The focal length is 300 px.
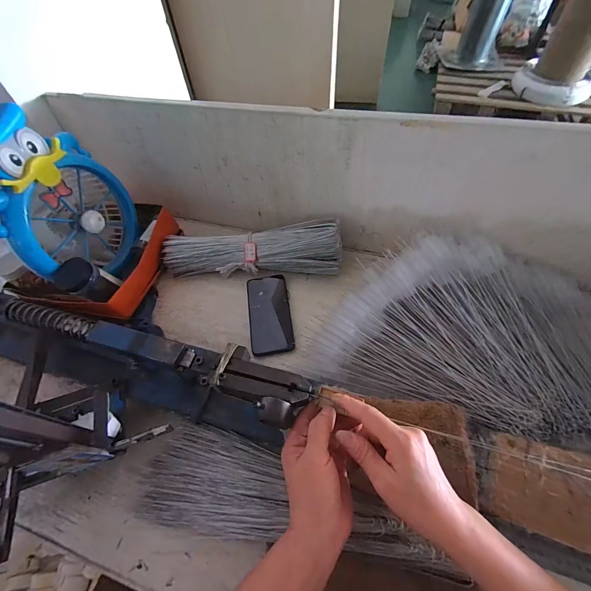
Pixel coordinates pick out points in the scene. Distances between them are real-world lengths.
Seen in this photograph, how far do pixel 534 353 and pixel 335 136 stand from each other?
1.467 feet

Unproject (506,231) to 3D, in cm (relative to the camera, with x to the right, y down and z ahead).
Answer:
(34.3, -10.5, 48.4)

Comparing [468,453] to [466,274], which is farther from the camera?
[466,274]

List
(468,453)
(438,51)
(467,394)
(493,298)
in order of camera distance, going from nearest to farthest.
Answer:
(468,453) → (467,394) → (493,298) → (438,51)

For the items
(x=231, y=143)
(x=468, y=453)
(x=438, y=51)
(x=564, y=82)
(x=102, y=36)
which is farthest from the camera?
(x=438, y=51)

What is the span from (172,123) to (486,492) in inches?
28.15

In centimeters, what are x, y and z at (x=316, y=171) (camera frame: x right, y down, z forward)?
(3.8, -21.9, 52.4)

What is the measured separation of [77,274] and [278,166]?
381 millimetres

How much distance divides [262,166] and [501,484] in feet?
1.934

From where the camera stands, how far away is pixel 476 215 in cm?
48.5

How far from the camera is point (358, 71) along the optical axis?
184.2cm

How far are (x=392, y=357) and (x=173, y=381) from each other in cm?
32.9

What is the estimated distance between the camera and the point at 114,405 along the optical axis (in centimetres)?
42.0

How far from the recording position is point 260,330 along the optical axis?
0.538m

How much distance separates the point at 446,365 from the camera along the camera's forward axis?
43.4 centimetres

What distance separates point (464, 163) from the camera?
0.443 meters

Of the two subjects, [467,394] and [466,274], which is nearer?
[467,394]

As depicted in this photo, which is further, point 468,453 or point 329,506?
point 468,453

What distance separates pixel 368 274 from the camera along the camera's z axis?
47.0cm

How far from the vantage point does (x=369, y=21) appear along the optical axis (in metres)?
1.649

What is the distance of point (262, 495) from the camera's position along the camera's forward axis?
39.9cm

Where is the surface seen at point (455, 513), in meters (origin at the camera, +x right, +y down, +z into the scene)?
(0.134, 0.183, 0.250)

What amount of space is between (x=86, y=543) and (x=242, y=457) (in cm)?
21.7
